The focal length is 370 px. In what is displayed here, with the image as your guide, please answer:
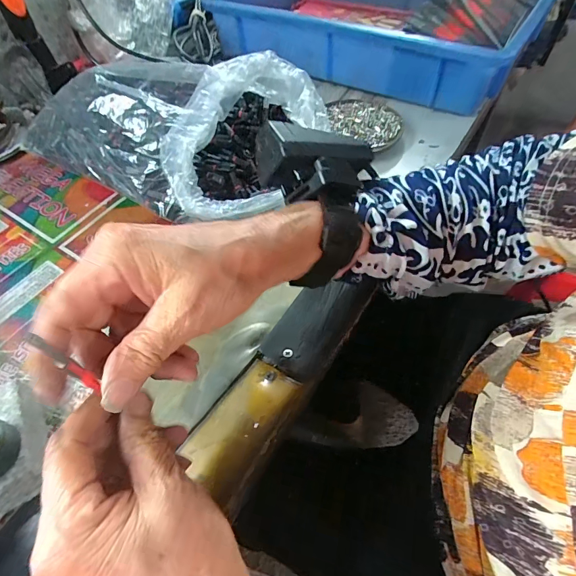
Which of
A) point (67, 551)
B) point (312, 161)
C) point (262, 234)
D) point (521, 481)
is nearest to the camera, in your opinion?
point (67, 551)

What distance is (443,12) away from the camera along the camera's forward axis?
46.7 cm

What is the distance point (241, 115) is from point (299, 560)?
0.498 metres

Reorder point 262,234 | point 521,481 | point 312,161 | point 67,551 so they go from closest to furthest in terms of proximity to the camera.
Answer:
point 67,551 < point 262,234 < point 312,161 < point 521,481

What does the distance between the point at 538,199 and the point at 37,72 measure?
642mm

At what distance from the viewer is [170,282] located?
16.3 centimetres

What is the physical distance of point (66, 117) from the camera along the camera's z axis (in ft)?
1.298

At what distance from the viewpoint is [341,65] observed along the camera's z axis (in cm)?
52.6

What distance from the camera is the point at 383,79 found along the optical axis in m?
0.509

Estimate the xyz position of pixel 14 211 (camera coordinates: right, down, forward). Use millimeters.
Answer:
(-320, -87, 416)

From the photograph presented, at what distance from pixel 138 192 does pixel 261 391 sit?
24.5cm

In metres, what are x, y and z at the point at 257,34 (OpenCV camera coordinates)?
(-0.046, -0.350, 0.535)

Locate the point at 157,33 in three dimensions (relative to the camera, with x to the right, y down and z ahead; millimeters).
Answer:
(-190, -360, 539)

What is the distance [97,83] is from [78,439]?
38.0 centimetres

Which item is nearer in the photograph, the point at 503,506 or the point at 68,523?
the point at 68,523

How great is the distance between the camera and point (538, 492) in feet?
0.732

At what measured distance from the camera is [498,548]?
24.0 centimetres

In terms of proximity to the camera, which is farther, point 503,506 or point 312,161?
point 503,506

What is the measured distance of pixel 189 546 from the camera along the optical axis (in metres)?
0.143

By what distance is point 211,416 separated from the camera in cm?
25.6

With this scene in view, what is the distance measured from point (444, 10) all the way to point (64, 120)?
455 millimetres

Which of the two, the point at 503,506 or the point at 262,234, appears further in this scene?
the point at 503,506

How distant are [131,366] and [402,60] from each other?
1.596 ft
